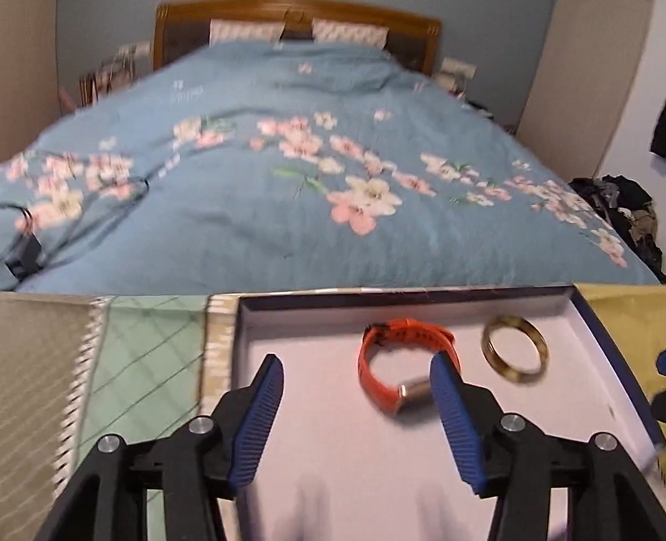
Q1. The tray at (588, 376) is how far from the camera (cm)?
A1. 21

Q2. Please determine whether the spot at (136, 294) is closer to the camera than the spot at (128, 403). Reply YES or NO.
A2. NO.

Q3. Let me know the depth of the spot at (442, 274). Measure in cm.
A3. 41

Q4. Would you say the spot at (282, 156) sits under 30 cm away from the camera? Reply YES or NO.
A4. NO.

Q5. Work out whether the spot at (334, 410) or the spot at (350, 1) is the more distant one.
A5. spot at (350, 1)

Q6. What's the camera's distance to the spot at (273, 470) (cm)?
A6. 15

